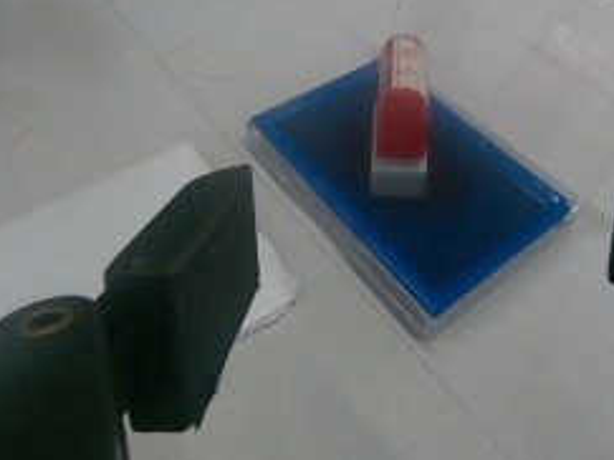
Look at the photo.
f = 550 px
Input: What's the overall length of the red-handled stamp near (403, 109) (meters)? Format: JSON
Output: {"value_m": 0.066}
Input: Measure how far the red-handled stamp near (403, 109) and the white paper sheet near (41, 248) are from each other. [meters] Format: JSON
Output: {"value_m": 0.164}
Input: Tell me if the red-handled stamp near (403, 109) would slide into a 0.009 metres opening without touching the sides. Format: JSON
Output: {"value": false}
